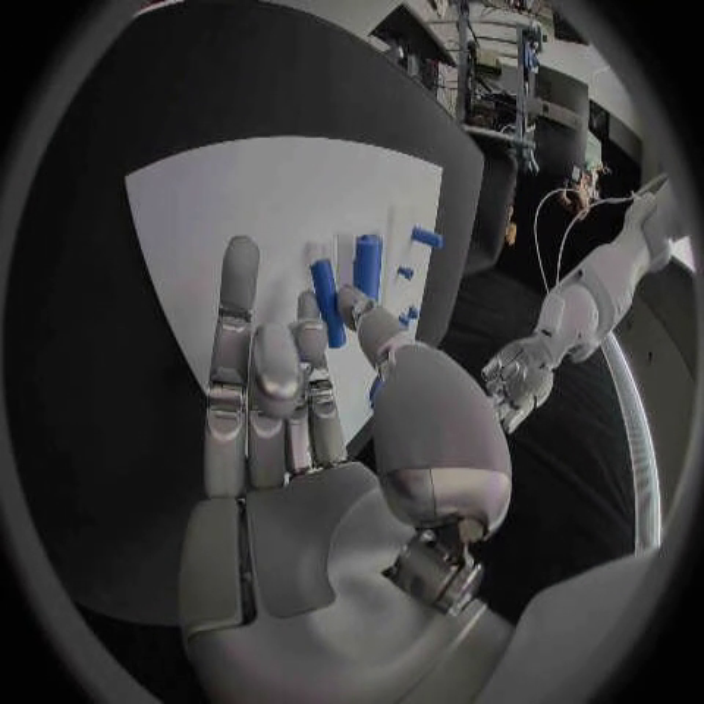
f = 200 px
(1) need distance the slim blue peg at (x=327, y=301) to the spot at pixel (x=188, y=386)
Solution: roughly 11.6cm
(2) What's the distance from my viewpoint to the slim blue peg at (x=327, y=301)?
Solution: roughly 13.5cm
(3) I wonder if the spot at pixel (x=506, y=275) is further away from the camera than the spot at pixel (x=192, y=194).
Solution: yep
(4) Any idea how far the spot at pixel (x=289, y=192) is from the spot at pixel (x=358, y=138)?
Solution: roughly 8.3cm
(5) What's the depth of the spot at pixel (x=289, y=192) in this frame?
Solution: roughly 11.8cm
